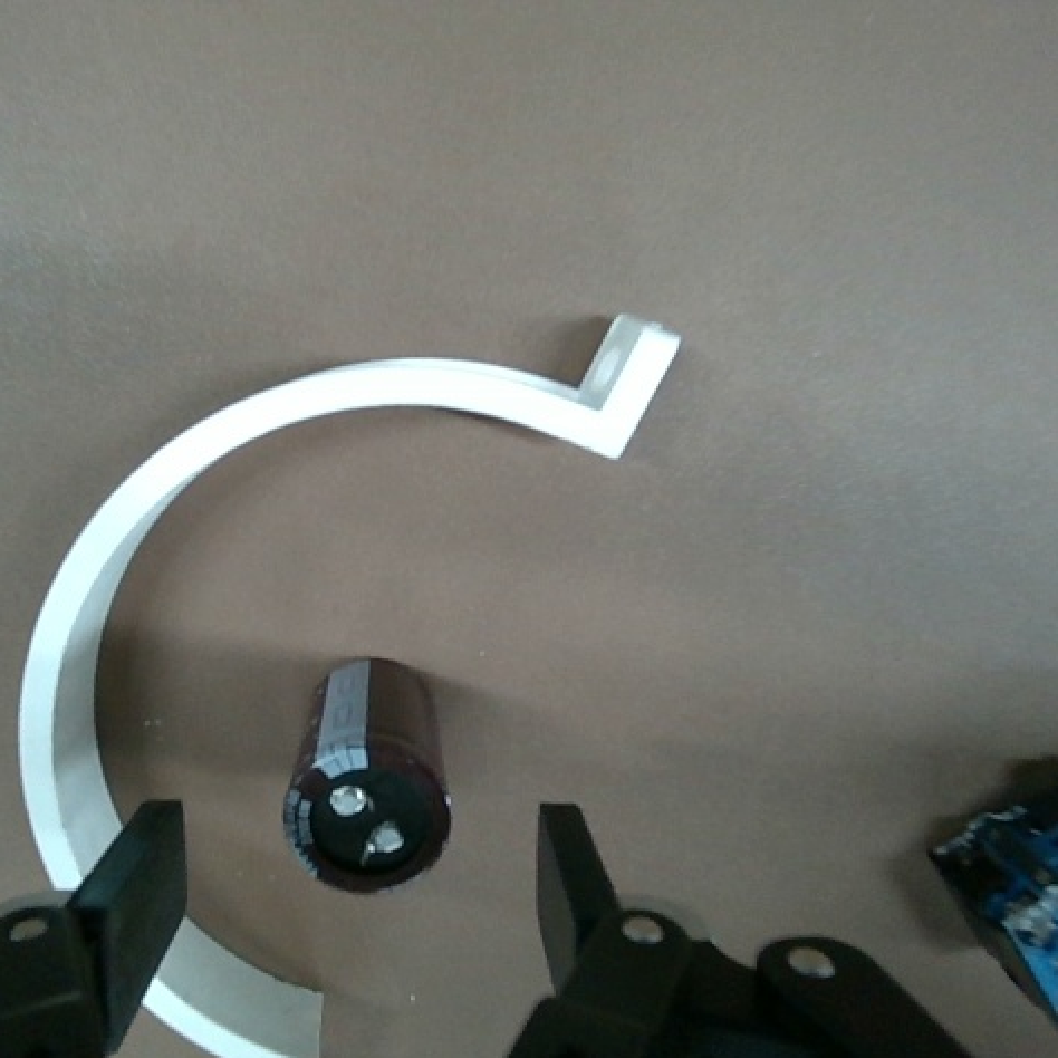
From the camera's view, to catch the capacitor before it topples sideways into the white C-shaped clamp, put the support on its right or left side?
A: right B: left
B

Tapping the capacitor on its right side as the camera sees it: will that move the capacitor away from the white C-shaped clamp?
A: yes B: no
B

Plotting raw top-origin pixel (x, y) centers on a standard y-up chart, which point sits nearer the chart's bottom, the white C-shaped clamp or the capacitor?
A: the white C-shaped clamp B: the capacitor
A

